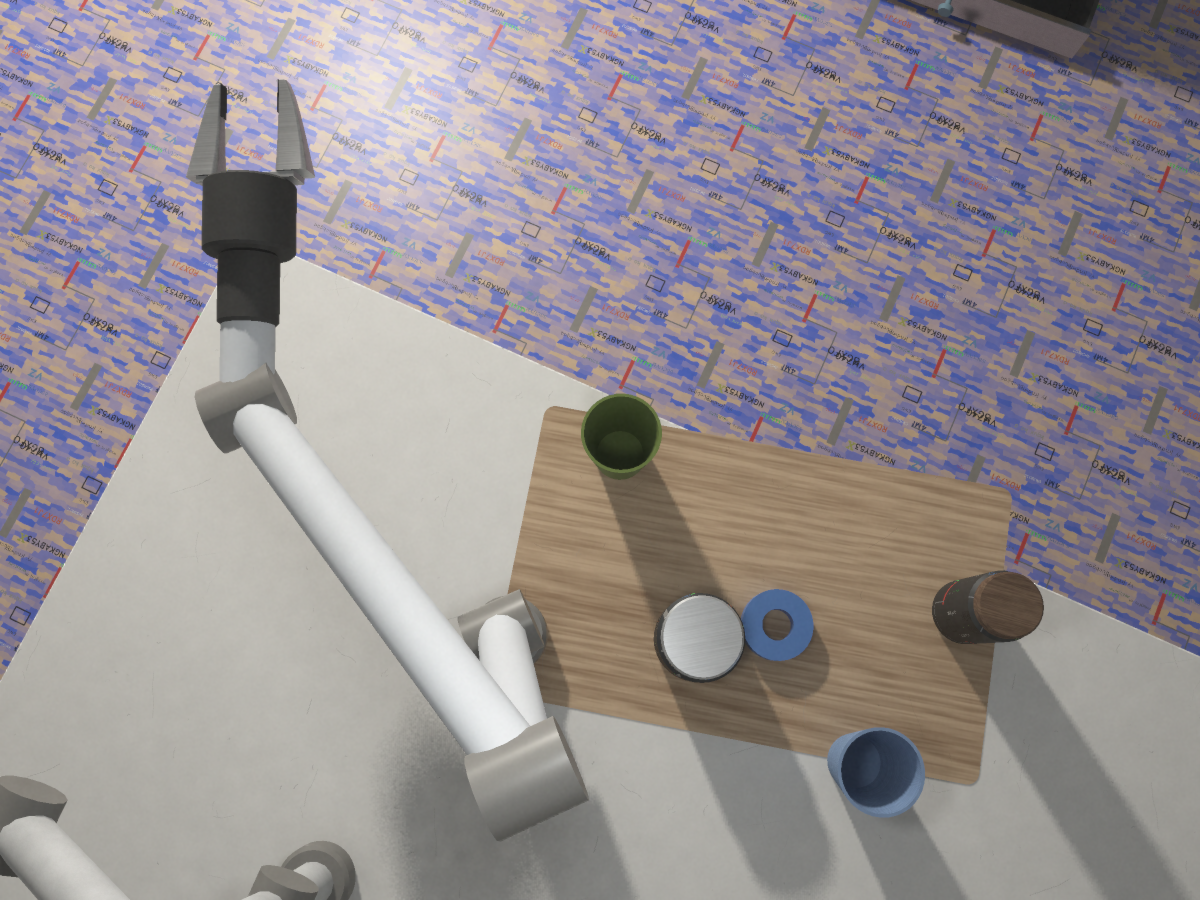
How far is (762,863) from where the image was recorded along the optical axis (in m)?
1.10

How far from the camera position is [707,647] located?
104.2cm

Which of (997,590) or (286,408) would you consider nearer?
(286,408)

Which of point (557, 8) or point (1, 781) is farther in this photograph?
point (557, 8)

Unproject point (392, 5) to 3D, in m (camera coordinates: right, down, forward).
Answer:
(-0.388, -0.831, 2.069)

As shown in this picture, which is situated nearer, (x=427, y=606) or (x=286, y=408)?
(x=427, y=606)

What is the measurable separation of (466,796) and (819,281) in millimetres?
1190

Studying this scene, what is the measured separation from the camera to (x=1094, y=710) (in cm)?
112.4

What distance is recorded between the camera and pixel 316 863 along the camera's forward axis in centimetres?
106.1

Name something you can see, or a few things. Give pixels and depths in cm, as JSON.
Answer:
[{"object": "jar", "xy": [699, 638], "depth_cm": 104.3}]

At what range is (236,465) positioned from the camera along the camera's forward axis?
3.860 feet

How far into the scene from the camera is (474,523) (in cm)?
116.3

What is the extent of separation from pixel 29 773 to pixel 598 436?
669mm

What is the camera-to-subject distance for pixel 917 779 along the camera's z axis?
1014 millimetres

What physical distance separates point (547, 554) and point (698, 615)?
0.622 feet

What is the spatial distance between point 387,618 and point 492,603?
0.25m

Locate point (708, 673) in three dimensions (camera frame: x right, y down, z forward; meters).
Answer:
(0.102, 0.209, 1.037)

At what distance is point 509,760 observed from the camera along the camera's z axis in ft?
2.30
